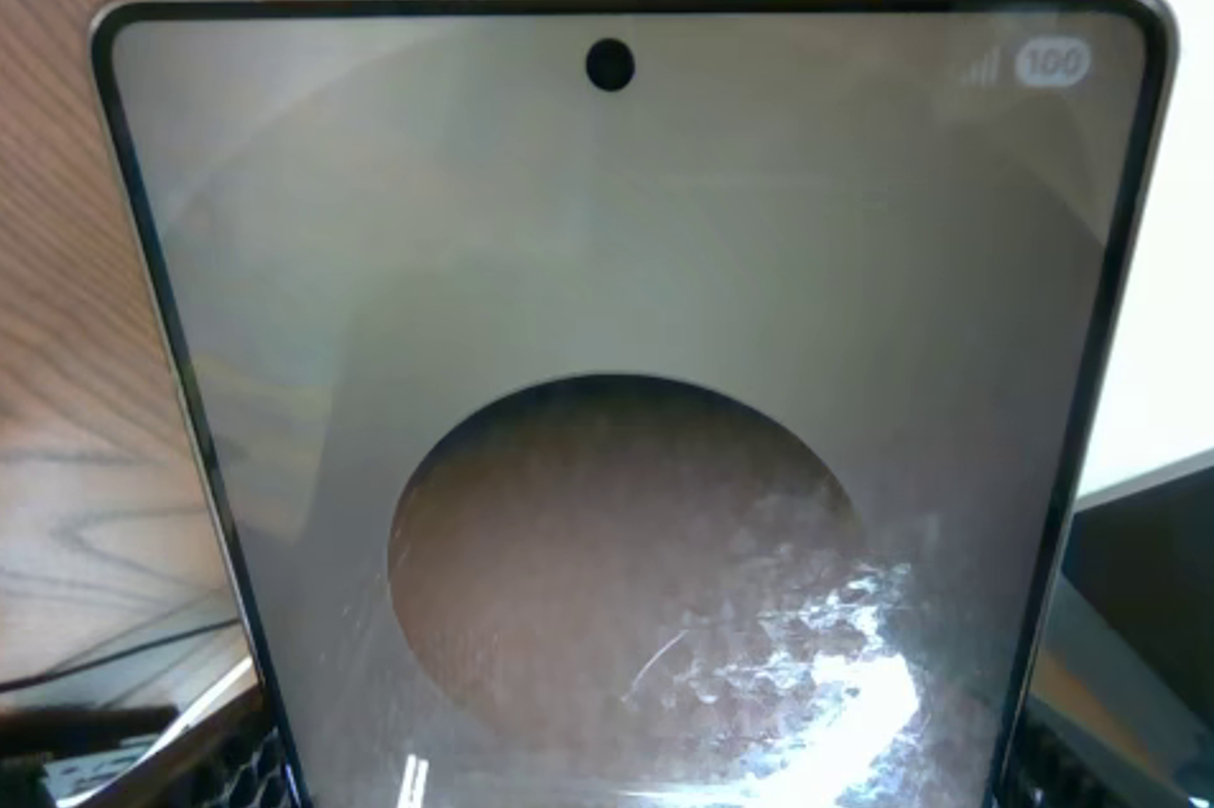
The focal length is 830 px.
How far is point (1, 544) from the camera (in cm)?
35.7
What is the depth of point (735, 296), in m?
0.072
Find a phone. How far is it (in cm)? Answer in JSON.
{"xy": [638, 266], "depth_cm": 7.1}
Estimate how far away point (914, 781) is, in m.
0.092
